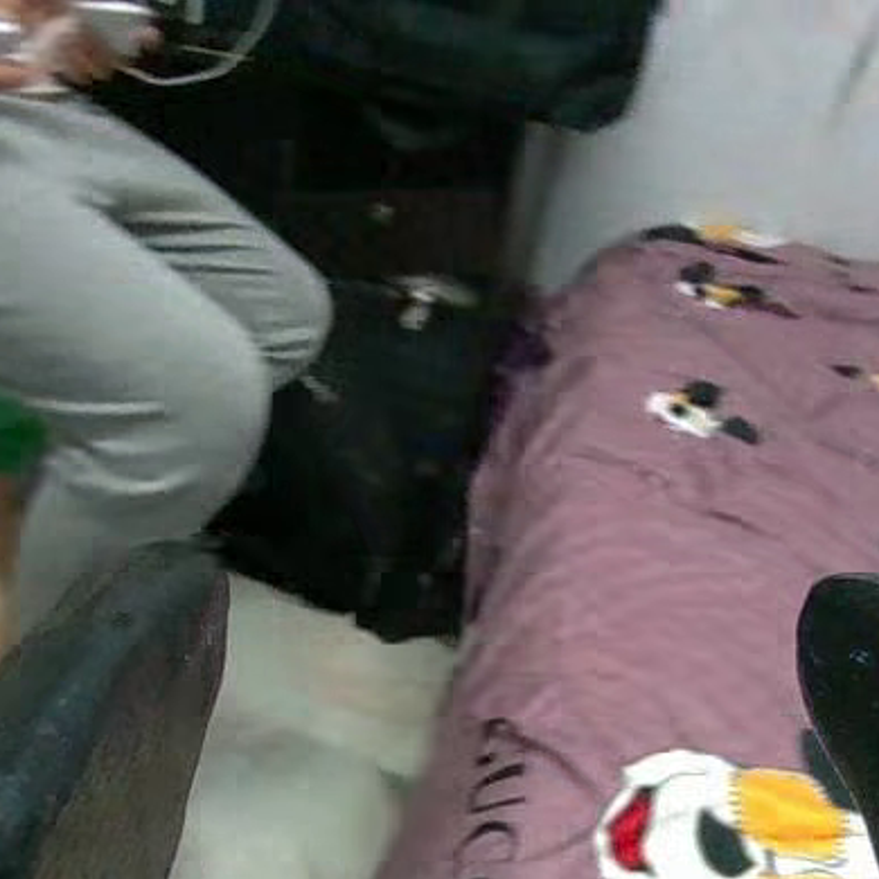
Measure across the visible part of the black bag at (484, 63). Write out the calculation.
Actual size ≈ 36.0 cm
Opposite edges: (316, 63), (638, 63)
Size in the image = 638 − 316 = 322 px
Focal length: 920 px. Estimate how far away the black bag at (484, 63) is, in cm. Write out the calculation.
Depth = focal length × actual size / size in the image = 920 × 36.0 / 322 = 102.9 cm
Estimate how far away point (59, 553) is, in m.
0.749
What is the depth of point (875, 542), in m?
0.796
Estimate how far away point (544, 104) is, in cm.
101.3
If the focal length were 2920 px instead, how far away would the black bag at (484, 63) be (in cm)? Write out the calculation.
Depth = focal length × actual size / size in the image = 2920 × 36.0 / 322 = 326.5 cm
